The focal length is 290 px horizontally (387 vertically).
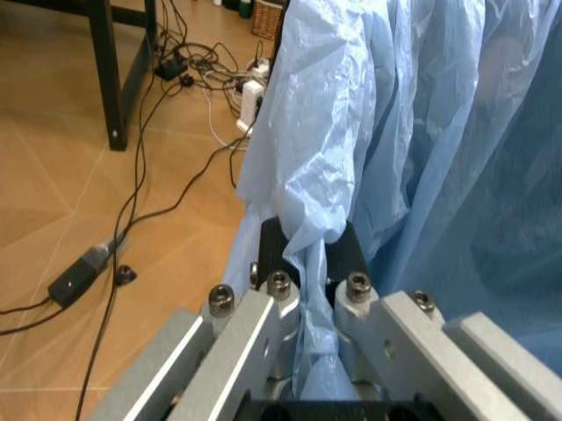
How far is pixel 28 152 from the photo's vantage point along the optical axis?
3.197 feet

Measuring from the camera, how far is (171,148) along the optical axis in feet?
3.740

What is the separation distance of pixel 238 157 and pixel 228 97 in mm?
387

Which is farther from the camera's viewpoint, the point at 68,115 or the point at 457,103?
the point at 68,115

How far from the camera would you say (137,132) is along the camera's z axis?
3.779 feet

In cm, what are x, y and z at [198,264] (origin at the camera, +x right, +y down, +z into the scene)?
(-24.8, 11.7, 86.2)

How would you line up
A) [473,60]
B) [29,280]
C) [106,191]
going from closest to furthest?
[473,60] → [29,280] → [106,191]

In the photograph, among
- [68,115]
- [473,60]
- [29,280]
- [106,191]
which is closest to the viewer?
[473,60]

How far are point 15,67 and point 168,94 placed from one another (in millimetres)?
634

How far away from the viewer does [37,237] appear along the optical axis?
0.802m

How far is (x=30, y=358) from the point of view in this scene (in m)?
0.633

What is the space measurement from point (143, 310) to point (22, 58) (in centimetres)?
121.6

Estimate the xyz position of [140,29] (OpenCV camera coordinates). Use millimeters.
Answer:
(-830, -819, 1675)

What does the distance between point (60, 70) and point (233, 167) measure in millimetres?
902

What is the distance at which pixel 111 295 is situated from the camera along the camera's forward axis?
2.463 feet

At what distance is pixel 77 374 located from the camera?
2.078 feet

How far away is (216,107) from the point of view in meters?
1.387

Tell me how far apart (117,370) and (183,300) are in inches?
7.70

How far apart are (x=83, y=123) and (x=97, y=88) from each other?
0.732ft

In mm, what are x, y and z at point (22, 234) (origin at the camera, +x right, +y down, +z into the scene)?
(-728, 45, 797)

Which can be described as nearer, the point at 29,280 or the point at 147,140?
the point at 29,280

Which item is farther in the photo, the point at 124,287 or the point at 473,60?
the point at 124,287

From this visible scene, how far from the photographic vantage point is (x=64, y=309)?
70.5cm
